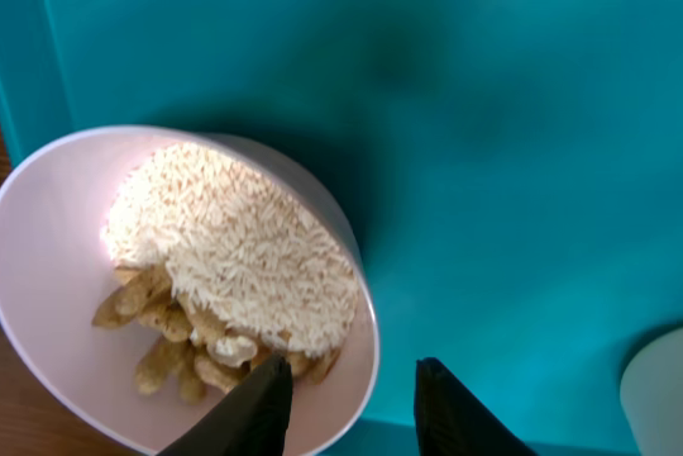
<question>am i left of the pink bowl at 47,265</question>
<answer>no</answer>
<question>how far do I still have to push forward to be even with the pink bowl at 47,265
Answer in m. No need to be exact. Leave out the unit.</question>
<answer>0.04</answer>
